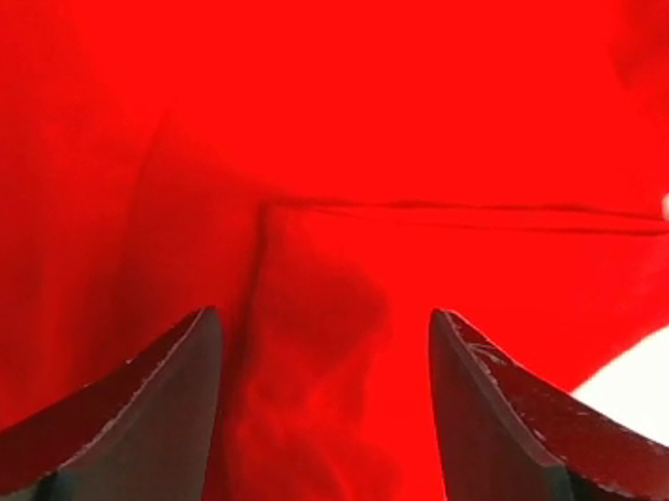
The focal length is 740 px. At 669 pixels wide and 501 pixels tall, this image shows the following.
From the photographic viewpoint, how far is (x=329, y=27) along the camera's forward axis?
15.0cm

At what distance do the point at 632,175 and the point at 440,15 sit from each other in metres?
0.07

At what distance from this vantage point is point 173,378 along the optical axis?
109mm

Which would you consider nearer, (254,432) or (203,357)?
(203,357)

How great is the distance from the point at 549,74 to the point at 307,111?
6.4 cm

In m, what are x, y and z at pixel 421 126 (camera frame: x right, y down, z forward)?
(0.019, -0.027, 0.163)

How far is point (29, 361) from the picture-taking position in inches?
5.42

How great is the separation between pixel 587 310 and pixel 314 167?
0.10m

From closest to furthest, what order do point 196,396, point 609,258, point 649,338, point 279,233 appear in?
point 196,396
point 279,233
point 609,258
point 649,338

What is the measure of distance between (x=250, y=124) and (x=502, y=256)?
0.07 m

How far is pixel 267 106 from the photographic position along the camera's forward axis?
0.484 feet

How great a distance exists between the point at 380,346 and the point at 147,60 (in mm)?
80

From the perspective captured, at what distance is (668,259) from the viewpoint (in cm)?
21.9

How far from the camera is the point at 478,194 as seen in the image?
17.6 centimetres

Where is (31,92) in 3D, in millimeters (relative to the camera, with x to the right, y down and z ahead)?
(-52, -27, 126)

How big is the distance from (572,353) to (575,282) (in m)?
0.02

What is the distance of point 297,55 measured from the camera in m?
0.15

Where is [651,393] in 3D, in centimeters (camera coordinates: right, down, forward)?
(10.6, 4.8, 24.6)

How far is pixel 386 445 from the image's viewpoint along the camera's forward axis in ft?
0.57

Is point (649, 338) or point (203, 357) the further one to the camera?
point (649, 338)

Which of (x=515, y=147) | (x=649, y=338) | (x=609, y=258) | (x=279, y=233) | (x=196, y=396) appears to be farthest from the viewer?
(x=649, y=338)

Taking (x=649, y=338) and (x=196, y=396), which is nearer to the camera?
(x=196, y=396)

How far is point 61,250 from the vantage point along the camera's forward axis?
0.14m
